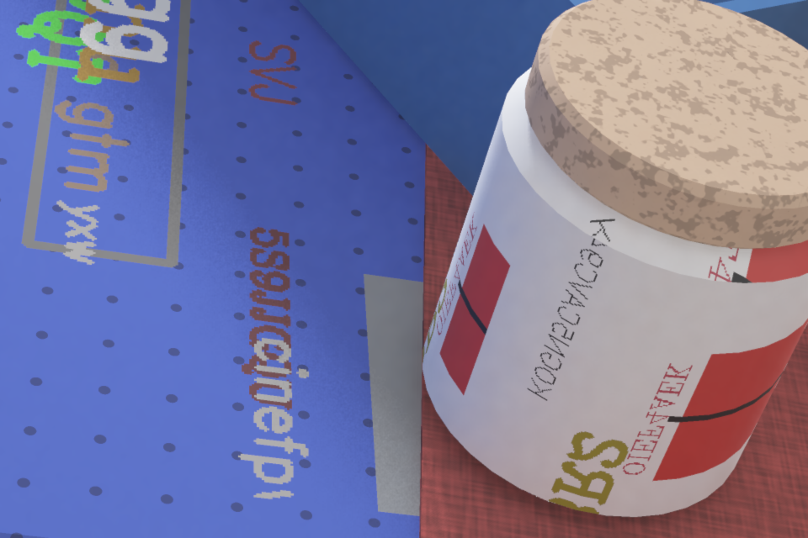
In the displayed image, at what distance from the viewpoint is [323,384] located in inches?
18.84

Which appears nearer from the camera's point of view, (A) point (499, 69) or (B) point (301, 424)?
(B) point (301, 424)

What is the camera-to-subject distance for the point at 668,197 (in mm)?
400

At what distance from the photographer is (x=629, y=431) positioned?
17.26 inches

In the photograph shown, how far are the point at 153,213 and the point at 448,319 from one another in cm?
9.6

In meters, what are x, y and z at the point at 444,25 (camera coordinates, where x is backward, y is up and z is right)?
(-0.542, 0.069, 0.012)

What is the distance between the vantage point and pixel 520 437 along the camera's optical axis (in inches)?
17.67

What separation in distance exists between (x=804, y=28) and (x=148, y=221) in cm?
18.8

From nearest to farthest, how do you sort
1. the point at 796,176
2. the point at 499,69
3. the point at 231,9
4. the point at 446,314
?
the point at 796,176
the point at 446,314
the point at 499,69
the point at 231,9

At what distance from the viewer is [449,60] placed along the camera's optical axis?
544 millimetres

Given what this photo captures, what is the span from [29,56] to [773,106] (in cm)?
22.8

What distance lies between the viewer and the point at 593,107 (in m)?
0.41

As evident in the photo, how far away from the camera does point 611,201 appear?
407mm

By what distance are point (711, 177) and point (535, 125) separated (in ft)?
0.14

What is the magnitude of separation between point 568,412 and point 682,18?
0.10 meters

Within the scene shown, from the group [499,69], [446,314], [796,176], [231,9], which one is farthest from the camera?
[231,9]

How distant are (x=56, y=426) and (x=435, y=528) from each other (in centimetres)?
9.1

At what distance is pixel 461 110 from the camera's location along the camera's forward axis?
21.43 inches

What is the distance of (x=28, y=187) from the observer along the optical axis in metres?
0.51

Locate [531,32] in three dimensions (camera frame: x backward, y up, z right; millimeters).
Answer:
(-511, 63, 34)

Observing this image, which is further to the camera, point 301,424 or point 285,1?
point 285,1

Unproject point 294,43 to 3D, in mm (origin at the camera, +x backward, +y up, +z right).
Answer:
(-588, 69, -34)

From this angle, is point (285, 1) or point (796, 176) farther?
point (285, 1)
